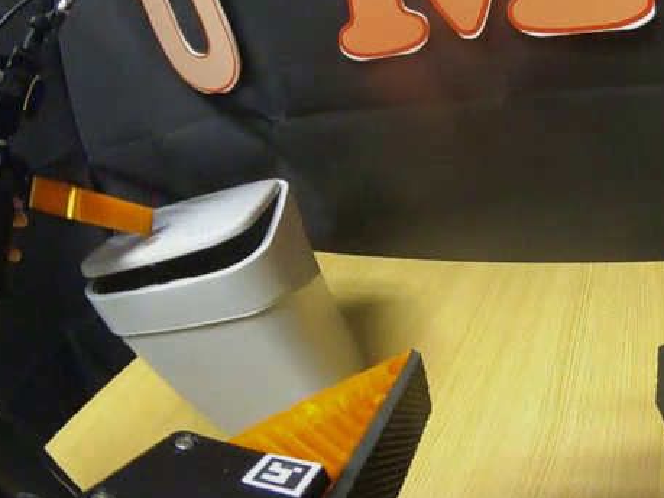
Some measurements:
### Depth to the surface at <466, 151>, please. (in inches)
22.8 inches

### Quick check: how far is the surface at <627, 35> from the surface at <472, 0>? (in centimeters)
18.0 centimeters

